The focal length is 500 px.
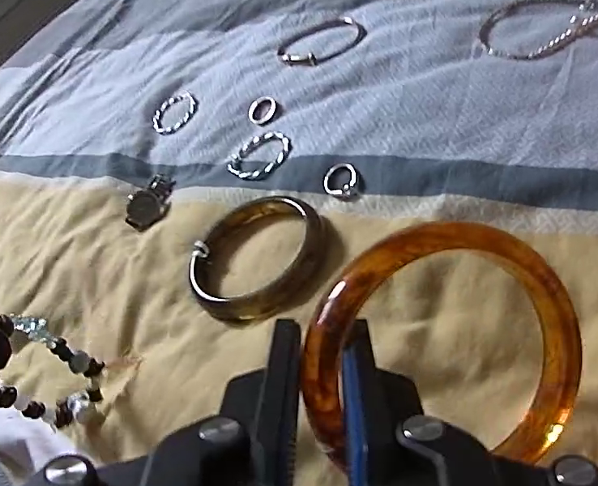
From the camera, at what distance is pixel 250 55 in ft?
1.307

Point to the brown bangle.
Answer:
(260, 262)

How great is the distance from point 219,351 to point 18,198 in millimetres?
321

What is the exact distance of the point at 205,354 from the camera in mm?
224

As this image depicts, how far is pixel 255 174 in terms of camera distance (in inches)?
11.84

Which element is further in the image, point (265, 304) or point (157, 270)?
point (157, 270)

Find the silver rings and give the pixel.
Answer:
(260, 152)

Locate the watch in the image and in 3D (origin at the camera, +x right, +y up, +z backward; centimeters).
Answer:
[148, 205], at (-10.1, 2.4, -32.4)

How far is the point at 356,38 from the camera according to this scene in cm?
35.0

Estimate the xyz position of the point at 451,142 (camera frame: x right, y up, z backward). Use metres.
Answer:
(0.081, 0.053, -0.250)

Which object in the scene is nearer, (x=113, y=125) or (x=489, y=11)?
(x=489, y=11)

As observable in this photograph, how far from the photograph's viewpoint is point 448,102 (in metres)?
0.270

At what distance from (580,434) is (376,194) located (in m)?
0.152

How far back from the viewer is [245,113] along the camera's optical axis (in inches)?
13.59

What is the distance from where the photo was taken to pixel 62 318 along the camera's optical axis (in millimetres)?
291

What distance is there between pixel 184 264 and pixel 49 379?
4.44 inches

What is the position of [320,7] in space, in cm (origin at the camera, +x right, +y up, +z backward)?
(1.8, 20.9, -40.7)

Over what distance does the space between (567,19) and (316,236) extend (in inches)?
9.04

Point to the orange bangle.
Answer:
[560, 330]

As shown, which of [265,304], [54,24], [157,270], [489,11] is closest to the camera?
[265,304]

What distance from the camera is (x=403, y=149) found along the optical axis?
0.261m

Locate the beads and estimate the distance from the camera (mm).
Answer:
(49, 371), 271 mm
